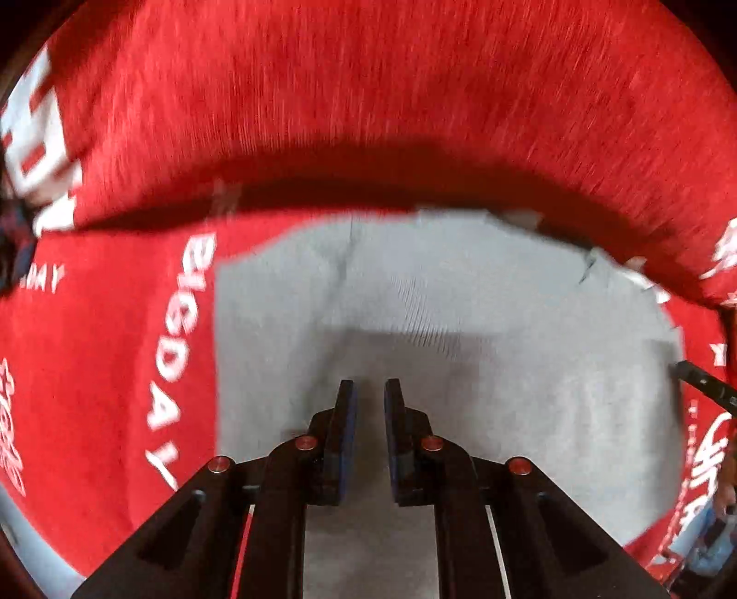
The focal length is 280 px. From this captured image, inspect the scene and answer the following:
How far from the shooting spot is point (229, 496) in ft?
0.185

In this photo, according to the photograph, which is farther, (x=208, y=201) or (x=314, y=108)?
(x=208, y=201)

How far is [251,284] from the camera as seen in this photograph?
0.605 feet

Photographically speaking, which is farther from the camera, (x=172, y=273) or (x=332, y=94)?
(x=172, y=273)

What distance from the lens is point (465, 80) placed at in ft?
0.297

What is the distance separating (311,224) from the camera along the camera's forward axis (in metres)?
0.195

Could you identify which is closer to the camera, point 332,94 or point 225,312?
point 332,94

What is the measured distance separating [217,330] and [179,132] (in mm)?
134

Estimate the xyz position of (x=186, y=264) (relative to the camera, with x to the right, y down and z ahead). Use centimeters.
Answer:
(-14.6, -3.7, 19.2)

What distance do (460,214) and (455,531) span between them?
198 millimetres

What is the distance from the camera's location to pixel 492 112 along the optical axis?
103mm

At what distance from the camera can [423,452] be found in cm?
7.5

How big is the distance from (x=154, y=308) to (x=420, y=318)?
0.209 m

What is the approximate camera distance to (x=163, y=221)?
0.637 ft

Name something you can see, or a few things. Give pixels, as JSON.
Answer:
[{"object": "grey knit garment", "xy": [461, 350]}, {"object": "red blanket", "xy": [115, 369]}]

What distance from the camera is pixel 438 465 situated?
2.76 inches

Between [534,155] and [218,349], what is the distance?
0.754 feet

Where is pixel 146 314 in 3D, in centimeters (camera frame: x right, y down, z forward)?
(-18.6, 0.3, 18.4)
